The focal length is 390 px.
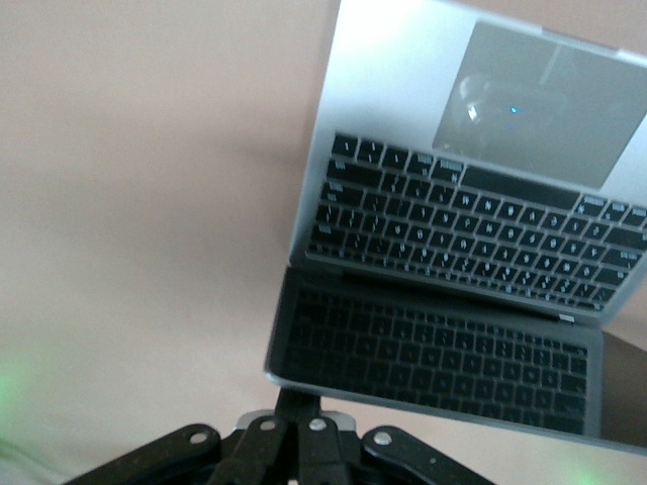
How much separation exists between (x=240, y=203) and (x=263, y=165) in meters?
0.038

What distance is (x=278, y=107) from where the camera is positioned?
27.4 centimetres

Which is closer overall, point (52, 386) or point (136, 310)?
point (136, 310)

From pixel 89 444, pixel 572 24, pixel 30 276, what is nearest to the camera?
pixel 572 24

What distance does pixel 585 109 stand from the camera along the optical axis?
26.7 centimetres

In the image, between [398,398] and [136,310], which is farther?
[136,310]

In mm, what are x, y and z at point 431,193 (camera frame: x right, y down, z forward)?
(80, -41, 299)

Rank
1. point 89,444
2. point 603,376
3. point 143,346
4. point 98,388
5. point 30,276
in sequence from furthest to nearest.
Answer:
point 89,444, point 98,388, point 143,346, point 30,276, point 603,376

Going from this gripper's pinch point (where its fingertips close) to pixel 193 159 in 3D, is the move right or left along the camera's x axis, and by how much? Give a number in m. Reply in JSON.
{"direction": "left", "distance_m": 0.090}

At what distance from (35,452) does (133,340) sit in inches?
10.07

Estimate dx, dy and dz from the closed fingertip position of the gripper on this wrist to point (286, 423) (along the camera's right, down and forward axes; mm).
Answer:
(-2, -8, -45)

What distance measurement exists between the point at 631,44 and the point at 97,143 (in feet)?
1.220

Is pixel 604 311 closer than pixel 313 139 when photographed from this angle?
No

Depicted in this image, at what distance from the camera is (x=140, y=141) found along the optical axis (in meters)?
0.289

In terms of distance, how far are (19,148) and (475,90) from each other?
0.334 m

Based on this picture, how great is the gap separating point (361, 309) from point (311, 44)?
197 millimetres

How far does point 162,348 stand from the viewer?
1.286 ft

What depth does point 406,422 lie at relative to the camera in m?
0.441

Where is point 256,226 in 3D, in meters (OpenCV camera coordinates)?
(-0.058, -0.016, 0.322)

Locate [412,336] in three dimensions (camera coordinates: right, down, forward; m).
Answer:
(0.067, 0.070, 0.305)

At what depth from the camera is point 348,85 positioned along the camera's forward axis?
0.859 ft

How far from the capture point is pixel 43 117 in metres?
0.281

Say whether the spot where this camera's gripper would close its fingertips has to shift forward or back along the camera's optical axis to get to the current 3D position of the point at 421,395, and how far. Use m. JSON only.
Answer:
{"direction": "forward", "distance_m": 0.099}

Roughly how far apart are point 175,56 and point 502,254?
0.289 meters

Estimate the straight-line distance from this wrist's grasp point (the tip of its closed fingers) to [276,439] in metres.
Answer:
0.054

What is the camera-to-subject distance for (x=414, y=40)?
0.248 m

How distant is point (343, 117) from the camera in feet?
0.894
